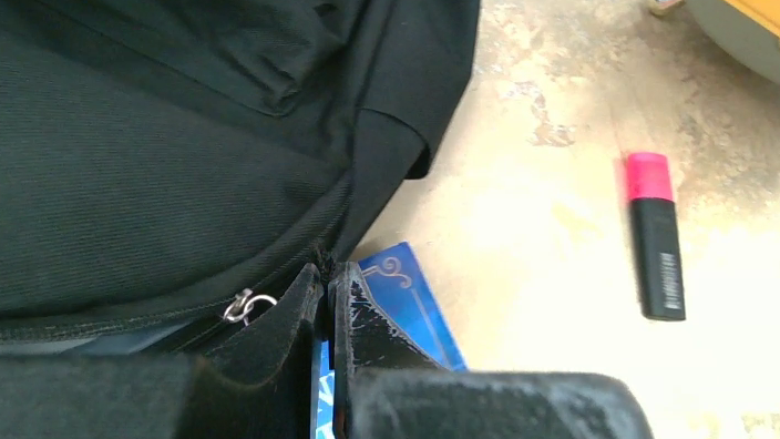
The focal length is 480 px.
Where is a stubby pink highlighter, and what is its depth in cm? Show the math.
Location: (655, 236)
Opposite edges: (644, 152), (666, 320)
Span in the image = sqrt((666 - 644)^2 + (320 - 152)^2) = 169 px
Real span: about 10.6 cm
Distance = focal length * real span / span in the image = 480 * 10.6 / 169 = 30.1 cm
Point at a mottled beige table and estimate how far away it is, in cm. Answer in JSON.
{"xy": [548, 201], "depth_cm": 30.1}
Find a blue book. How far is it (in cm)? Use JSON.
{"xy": [413, 295], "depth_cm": 23.0}
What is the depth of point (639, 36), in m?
0.369
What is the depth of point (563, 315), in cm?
27.3
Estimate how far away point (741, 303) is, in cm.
29.2
